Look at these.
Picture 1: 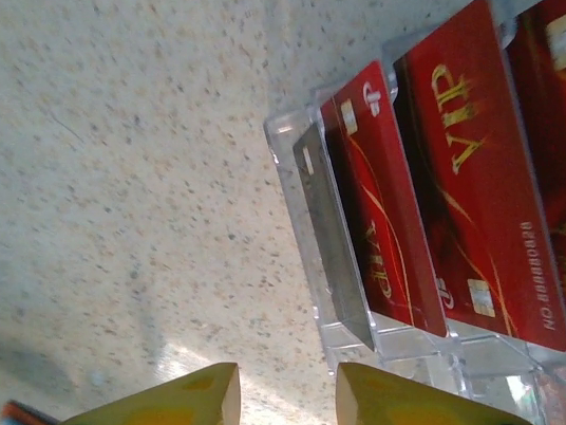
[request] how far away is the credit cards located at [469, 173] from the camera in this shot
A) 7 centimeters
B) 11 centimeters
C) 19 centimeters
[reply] B) 11 centimeters
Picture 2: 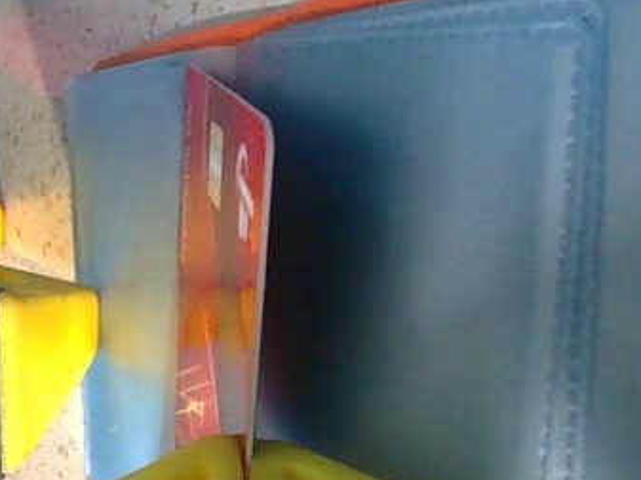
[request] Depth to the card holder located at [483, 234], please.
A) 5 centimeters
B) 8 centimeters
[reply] B) 8 centimeters
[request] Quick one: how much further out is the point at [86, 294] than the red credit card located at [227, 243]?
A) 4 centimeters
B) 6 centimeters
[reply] B) 6 centimeters
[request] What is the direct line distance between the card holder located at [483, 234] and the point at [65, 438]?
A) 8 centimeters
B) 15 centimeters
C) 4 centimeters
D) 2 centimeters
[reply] B) 15 centimeters
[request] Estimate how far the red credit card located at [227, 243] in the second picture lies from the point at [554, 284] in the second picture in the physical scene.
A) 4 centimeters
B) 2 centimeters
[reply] A) 4 centimeters
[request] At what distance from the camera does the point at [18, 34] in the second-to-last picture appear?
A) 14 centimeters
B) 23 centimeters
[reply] B) 23 centimeters
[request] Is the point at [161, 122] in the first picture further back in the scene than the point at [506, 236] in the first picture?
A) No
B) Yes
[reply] B) Yes
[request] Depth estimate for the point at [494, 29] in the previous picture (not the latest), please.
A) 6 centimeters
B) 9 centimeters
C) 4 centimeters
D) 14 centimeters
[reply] B) 9 centimeters
